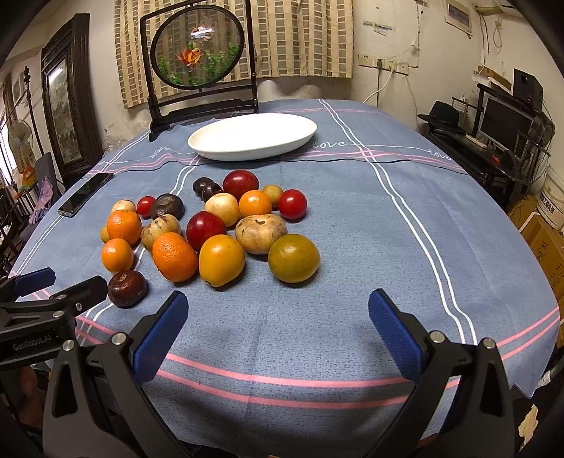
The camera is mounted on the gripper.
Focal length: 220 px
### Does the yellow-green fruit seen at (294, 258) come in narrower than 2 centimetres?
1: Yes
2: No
2

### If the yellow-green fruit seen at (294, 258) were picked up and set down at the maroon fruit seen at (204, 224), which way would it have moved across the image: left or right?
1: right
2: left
2

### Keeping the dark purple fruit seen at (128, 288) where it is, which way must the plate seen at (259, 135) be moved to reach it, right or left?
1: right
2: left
2

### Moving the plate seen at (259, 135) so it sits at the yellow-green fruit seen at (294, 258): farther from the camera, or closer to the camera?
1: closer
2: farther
1

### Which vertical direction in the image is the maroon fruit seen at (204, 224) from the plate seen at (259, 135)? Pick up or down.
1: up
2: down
2

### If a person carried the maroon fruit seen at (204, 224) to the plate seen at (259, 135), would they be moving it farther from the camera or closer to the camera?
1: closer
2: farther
2

